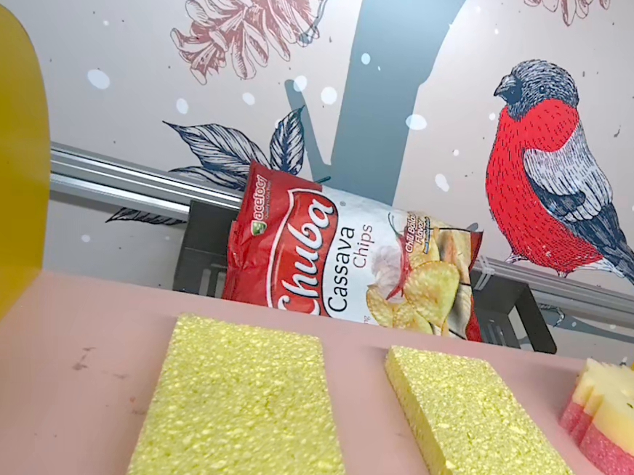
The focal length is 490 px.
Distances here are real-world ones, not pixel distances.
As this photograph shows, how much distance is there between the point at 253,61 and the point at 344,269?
0.727ft

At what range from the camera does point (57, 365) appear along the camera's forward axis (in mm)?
251

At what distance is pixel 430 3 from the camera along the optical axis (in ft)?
1.830

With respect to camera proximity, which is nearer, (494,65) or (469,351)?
(469,351)

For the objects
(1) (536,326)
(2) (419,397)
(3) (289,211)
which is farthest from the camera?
(1) (536,326)

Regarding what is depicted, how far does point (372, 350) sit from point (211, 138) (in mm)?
326

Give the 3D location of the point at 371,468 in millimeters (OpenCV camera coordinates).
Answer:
(26, 101, 223)

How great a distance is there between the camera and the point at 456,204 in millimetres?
624

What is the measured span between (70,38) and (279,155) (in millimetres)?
198

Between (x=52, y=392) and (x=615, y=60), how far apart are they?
663 mm

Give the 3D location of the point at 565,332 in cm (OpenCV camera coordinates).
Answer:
(38.5, 13.6, 69.2)

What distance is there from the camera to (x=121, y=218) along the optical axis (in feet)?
1.927

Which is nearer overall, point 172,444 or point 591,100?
point 172,444

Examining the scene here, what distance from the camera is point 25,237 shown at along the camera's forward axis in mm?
293

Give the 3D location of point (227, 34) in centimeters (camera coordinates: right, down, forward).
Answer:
(-7.8, -18.4, 55.0)

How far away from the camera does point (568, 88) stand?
23.32 inches

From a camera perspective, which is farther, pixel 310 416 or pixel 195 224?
pixel 195 224

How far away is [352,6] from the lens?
1.816 ft

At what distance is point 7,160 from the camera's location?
0.249 m

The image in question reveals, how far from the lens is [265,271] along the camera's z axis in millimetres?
481

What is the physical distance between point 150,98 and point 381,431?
1.380ft

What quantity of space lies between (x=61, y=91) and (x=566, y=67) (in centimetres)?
54.3

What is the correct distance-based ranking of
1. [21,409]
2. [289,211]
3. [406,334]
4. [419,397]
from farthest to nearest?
[289,211], [406,334], [419,397], [21,409]
